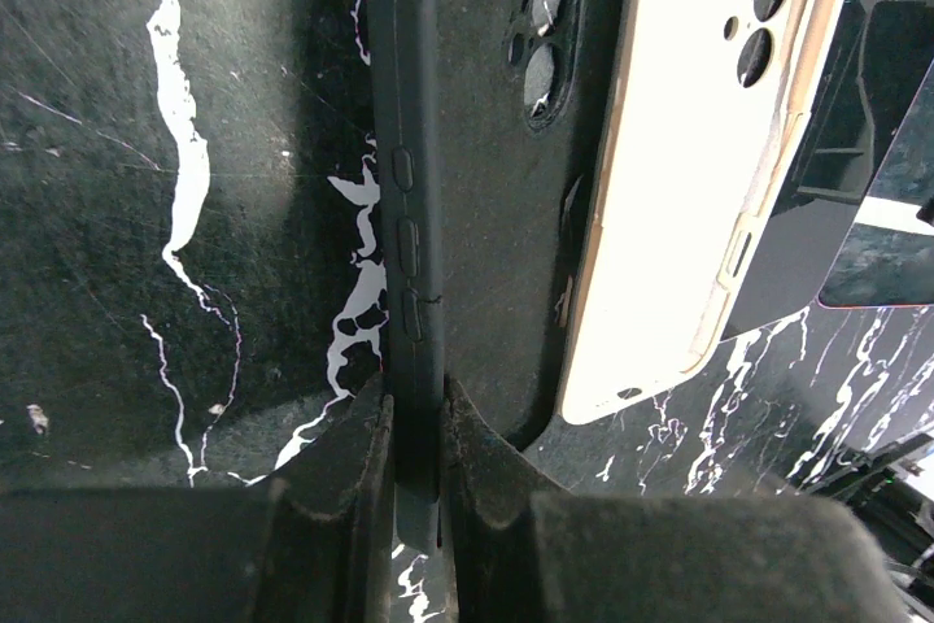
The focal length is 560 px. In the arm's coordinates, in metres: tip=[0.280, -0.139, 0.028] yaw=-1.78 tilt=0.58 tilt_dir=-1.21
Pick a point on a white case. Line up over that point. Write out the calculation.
White case: pixel (705, 135)
Where the gripper would land: (396, 359)
Error right in the image ≈ 0.096 m
Error up in the image ≈ 0.053 m
Image right, in the arm's axes = (cos(yaw), sin(yaw)) = (cos(-1.78), sin(-1.78)) = (-0.208, -0.978)
Image up, in the arm's axes = (-sin(yaw), cos(yaw)) = (0.978, -0.208)
Move = error right × image right + error up × image up = 0.096 × (-0.208, -0.978) + 0.053 × (0.978, -0.208) = (0.032, -0.105) m
New position = tip + move = (0.280, -0.139) + (0.032, -0.105) = (0.312, -0.244) m
Distance to move = √(0.032² + (-0.105)²) = 0.110 m
Lined up to begin with (within 0.02 m)? 0.110 ≥ 0.02, so no
